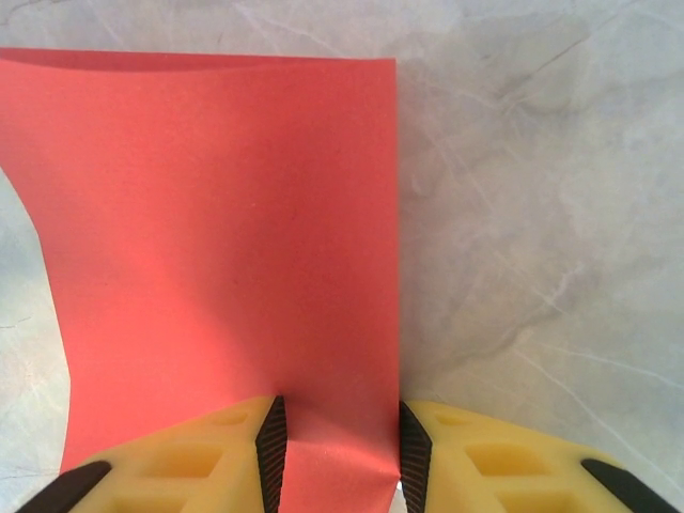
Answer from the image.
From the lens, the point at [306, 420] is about 95 millimeters away.
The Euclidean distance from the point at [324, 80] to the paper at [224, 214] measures 32 millimeters.
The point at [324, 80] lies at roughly 69 millimeters from the camera.
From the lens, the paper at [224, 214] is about 83 millimeters away.
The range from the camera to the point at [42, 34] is 83 millimeters.
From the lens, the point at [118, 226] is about 92 millimeters away.
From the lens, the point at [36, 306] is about 112 millimeters away.
